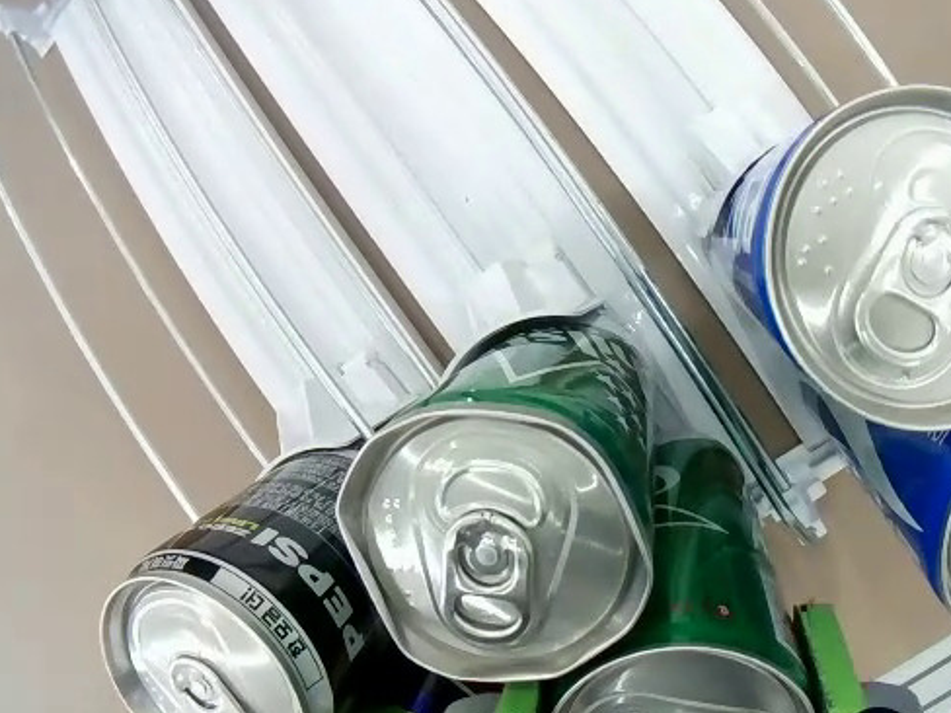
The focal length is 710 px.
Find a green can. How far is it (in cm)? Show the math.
Position in the image: (497, 503)
Edges: (342, 495), (647, 495)
Apparent span = 647 − 342 = 305 px
True span ≈ 5.0 cm
Depth = focal length × true span ÷ apparent span = 710 × 5.0 ÷ 305 = 11.6 cm
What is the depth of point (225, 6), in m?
0.215
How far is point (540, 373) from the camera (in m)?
0.124
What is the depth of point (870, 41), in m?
0.201
